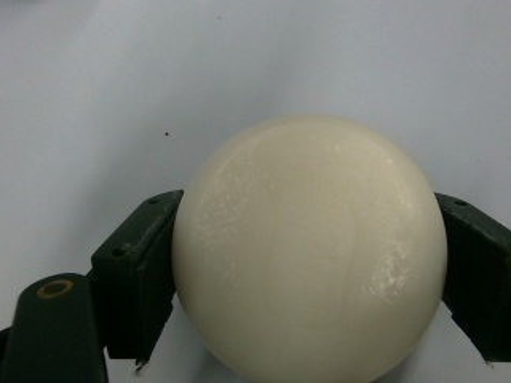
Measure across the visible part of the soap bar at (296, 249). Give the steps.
Actual size ≈ 5.7 cm
Endpoints: (173, 249), (444, 249)
Size in pixels = 444 - 173 = 271 px
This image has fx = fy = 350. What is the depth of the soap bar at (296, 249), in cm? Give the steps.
Depth = focal length * actual size / size in pixels = 350 * 5.7 / 271 = 7.4 cm
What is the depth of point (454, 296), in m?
0.081
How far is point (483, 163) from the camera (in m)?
0.113
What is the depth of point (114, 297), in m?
0.066
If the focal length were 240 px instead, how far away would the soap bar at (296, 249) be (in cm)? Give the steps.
Depth = focal length * actual size / size in pixels = 240 * 5.7 / 271 = 5.0 cm
